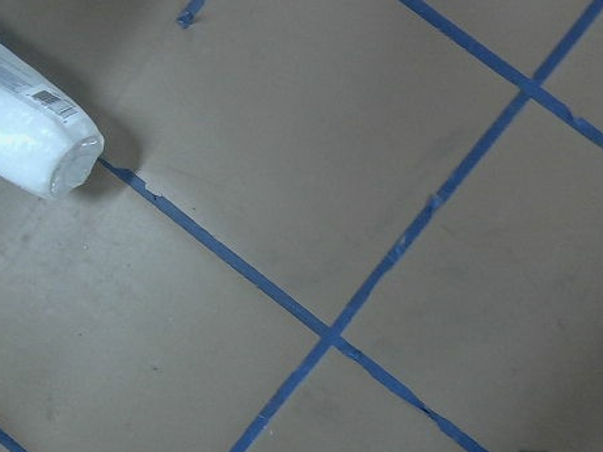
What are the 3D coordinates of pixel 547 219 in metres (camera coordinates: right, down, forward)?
(0.183, -0.005, 0.457)

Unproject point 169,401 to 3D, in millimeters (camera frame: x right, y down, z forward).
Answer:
(-106, 141, 481)

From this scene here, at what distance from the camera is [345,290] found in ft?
1.54

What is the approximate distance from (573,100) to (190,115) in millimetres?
289

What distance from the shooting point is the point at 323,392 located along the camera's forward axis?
471mm

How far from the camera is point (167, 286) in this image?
18.92 inches

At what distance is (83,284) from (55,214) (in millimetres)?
62

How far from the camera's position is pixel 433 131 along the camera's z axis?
0.46 m

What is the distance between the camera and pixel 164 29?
48.0 centimetres

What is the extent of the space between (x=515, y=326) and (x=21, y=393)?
15.71 inches

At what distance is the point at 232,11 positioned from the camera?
47.5 centimetres

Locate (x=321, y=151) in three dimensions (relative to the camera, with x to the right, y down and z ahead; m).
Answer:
(0.016, -0.058, 0.470)

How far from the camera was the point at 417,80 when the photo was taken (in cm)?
46.4

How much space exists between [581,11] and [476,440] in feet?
1.08

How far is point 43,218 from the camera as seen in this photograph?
19.24 inches

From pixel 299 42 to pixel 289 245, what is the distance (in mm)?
157

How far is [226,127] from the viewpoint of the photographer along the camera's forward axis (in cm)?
47.6

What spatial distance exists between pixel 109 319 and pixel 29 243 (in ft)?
0.30
